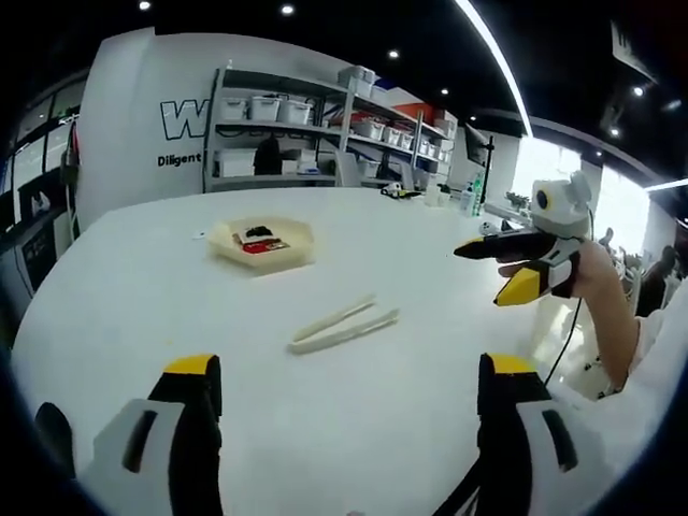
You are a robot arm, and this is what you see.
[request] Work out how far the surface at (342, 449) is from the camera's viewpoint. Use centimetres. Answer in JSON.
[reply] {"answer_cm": 12.4}
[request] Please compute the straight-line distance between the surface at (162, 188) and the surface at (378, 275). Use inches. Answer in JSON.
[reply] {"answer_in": 104.7}
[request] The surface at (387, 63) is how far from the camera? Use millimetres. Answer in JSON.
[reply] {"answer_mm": 2735}
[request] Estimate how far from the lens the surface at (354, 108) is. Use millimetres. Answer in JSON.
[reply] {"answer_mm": 2817}
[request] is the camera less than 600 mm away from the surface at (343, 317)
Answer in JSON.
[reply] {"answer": true}
